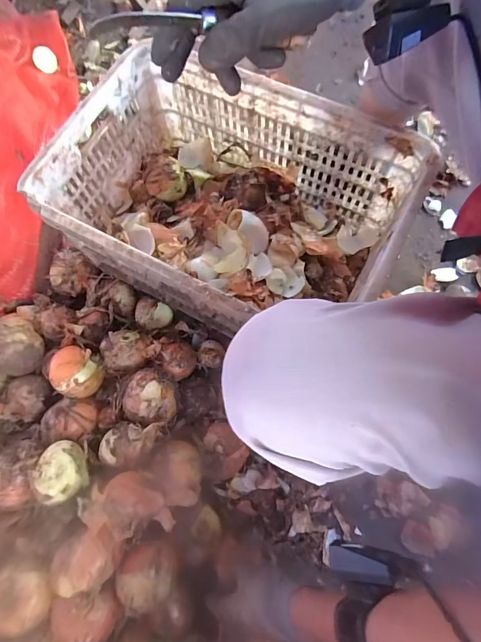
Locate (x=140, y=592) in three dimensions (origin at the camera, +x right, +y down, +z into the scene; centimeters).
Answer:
(-13.3, 36.2, 47.7)

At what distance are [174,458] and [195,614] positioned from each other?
0.753ft

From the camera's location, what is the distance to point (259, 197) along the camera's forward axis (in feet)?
2.093

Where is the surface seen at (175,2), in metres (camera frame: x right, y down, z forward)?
(-0.050, -0.241, 0.271)

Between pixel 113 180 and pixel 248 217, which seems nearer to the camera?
pixel 248 217

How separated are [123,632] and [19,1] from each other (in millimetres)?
1512

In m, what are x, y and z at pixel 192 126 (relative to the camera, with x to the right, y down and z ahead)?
(-0.094, -0.382, 0.703)

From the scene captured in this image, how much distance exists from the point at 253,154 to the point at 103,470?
608 millimetres

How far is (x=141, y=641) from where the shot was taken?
1.703 ft

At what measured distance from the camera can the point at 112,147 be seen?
629 millimetres

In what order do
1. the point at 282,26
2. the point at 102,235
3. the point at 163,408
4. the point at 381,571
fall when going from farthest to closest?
the point at 163,408 > the point at 102,235 > the point at 381,571 > the point at 282,26

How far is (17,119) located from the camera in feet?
2.459

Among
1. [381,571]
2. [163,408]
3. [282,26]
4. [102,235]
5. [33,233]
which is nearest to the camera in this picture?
[282,26]

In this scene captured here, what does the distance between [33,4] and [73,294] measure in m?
0.966

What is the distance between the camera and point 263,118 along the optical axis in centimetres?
60.0

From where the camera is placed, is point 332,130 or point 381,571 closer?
point 381,571

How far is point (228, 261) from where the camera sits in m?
0.536

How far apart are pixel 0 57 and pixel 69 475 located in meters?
0.947

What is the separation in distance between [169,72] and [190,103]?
371 millimetres

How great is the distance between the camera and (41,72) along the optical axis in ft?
2.922

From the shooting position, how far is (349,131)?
54.2cm

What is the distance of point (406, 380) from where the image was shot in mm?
223

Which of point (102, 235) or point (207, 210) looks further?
point (207, 210)
